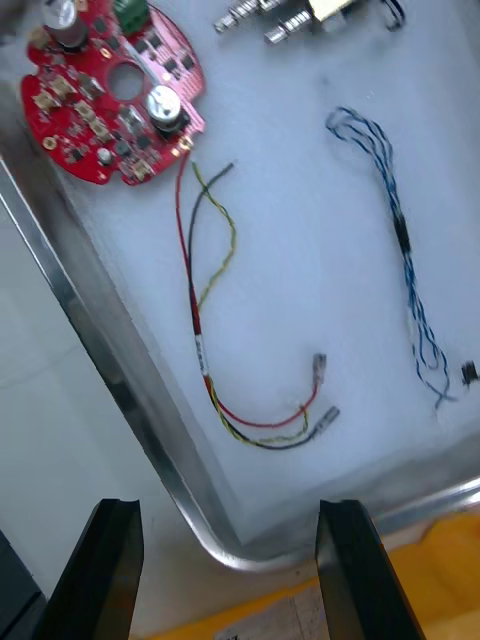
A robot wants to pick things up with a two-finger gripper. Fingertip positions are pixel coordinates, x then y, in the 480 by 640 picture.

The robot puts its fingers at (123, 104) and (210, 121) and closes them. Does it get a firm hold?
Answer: Yes

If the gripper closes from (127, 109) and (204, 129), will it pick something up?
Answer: Yes

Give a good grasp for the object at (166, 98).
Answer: [[129, 125], [203, 105]]

